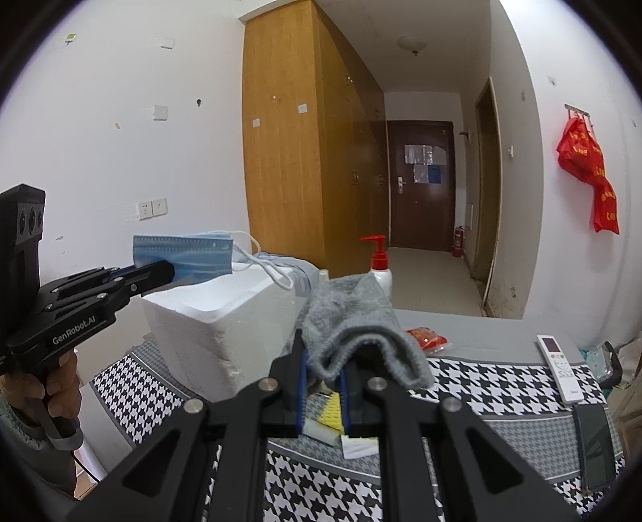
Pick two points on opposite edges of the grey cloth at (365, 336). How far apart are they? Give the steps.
Real size ~ 4.0 cm
Opposite edges: (306, 348), (402, 329)
Size in pixels = sqrt((402 - 306)**2 + (348 - 329)**2) = 98 px
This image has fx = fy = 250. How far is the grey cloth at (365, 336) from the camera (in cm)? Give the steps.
Distance from the camera = focal length * real size / size in pixels = 250 * 4.0 / 98 = 10.2 cm
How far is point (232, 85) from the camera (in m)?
1.265
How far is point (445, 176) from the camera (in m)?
3.148
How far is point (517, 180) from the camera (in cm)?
113.8
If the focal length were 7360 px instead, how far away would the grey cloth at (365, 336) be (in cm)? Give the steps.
Distance from the camera = focal length * real size / size in pixels = 7360 * 4.0 / 98 = 300.4 cm
